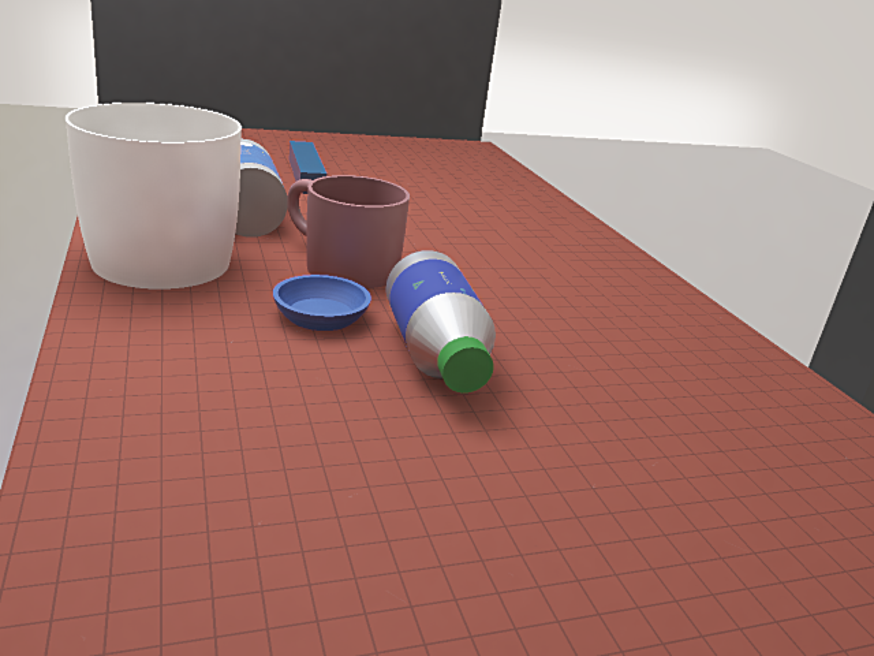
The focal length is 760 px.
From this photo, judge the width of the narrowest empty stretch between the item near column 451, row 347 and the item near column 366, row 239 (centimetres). 5.3cm
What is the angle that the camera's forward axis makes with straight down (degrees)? 64°
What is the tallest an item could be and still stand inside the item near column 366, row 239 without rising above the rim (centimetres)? 6.3cm
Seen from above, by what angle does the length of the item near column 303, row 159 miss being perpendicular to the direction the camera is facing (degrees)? 75°
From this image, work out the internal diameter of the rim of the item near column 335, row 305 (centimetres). 6.0cm
